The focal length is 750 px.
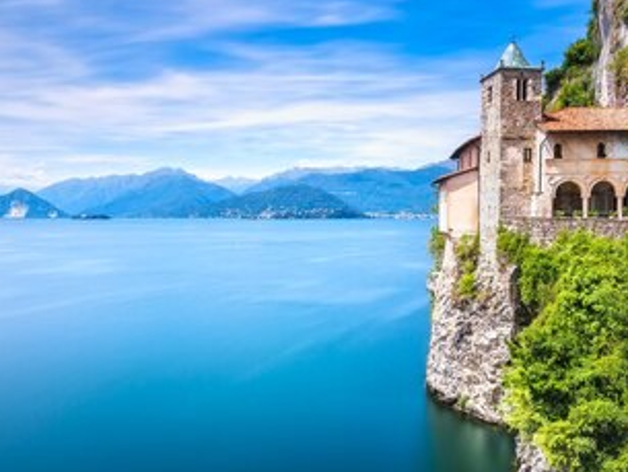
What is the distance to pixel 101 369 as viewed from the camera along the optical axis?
187 ft

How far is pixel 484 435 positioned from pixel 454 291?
8853 mm

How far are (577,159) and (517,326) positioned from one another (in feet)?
40.5

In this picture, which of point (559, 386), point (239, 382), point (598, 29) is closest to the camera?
point (559, 386)

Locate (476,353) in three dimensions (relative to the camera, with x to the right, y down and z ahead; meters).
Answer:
(8.99, 6.44, 41.33)

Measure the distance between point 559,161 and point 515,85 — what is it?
18.4 feet

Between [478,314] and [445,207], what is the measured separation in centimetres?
1288

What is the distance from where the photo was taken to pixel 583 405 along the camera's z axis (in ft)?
79.2

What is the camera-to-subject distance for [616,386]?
24231 mm

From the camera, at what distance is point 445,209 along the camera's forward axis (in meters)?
52.4

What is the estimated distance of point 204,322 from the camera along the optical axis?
251 ft

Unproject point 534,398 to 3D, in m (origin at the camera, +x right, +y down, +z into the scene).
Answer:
(8.08, 5.93, 27.43)

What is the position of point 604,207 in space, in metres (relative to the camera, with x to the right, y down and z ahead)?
(18.65, -1.85, 47.48)

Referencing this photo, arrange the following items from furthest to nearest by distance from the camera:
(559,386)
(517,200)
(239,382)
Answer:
(239,382) > (517,200) > (559,386)

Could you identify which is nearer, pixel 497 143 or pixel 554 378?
pixel 554 378

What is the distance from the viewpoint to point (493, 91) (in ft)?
143

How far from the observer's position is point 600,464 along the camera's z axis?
23.8m

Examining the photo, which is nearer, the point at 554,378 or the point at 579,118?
the point at 554,378

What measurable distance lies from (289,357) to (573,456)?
37.3 meters

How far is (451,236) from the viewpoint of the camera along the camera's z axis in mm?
48931

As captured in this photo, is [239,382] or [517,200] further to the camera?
[239,382]

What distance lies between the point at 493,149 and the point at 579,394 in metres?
21.4

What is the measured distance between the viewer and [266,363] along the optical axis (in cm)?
5821
